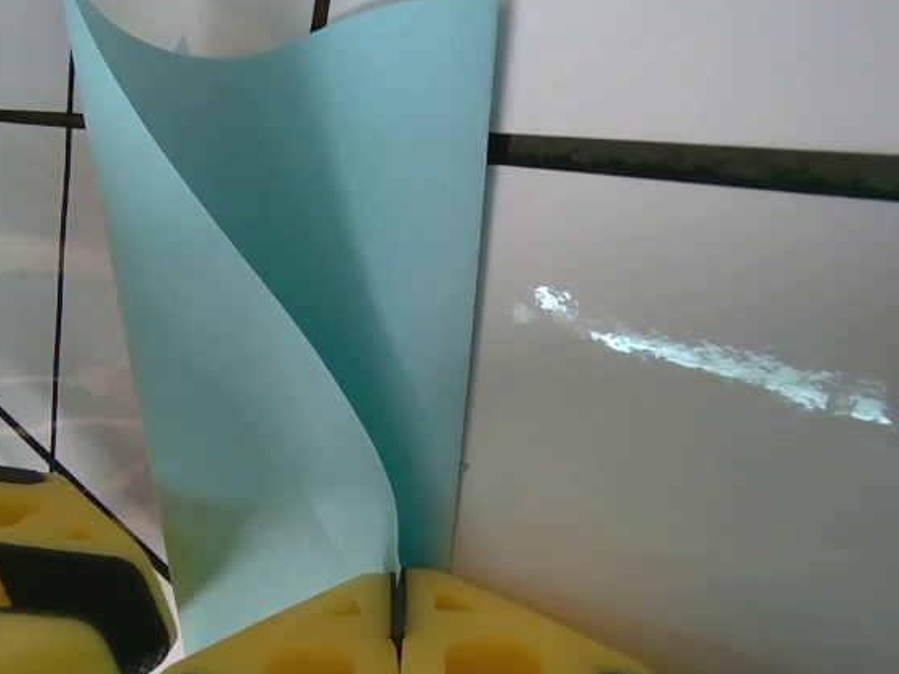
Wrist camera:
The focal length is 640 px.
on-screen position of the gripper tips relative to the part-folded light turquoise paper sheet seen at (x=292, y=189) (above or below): below
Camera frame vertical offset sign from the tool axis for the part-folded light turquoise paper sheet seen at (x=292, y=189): up
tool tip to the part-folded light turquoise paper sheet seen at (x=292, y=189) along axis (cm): 3.8
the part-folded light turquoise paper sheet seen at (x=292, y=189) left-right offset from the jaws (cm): left 1.7
